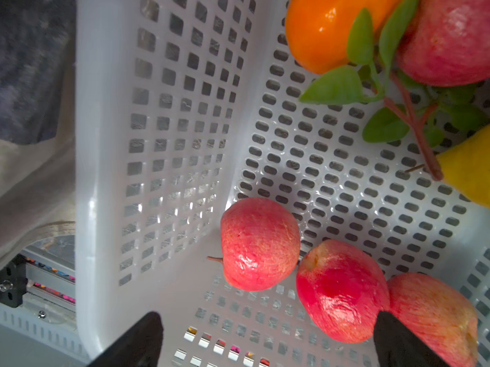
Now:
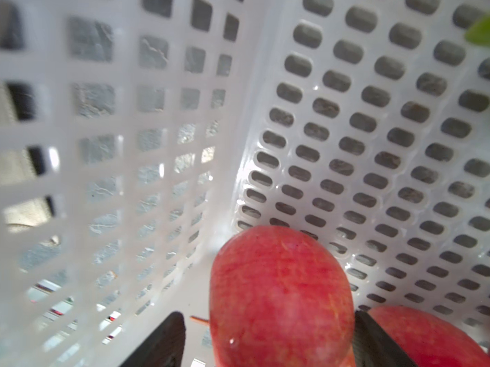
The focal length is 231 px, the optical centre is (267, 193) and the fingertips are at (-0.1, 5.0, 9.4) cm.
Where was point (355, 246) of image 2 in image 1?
[307, 214]
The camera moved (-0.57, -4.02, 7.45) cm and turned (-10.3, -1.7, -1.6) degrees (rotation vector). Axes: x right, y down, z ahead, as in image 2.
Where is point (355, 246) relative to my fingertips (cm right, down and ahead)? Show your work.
Same point in image 1: (307, 214)
Lens distortion: small
Without the rotation = (307, 214) rotated by (10.3, 1.7, 1.6) degrees = (314, 174)
Disparity in y = 174 − 246 = -72 px
Pixels from centre = 174 − 193 = -19 px
Depth = (focal length × move down − pixels from centre × move ahead) / disparity = (231 × (-4.02) − (-19) × 7.45) / (-72) = (-928.62 − (-141.55)) / (-72) = -787.07 / (-72) = 10.9 cm
Right of the camera = (x − centre x) × depth / focal length = (355 − 267) × 10.9 / 231 = 4.2 cm
Down from the camera = (y − centre y) × depth / focal length = (246 − 193) × 10.9 / 231 = 2.5 cm
From the fingertips = (right, down, depth) − fingertips = (4.2, 2.5, 10.9) − (-0.1, 5.0, 9.4) = (4.3, -2.5, 1.5) cm
Is that point where the fingertips would close? no
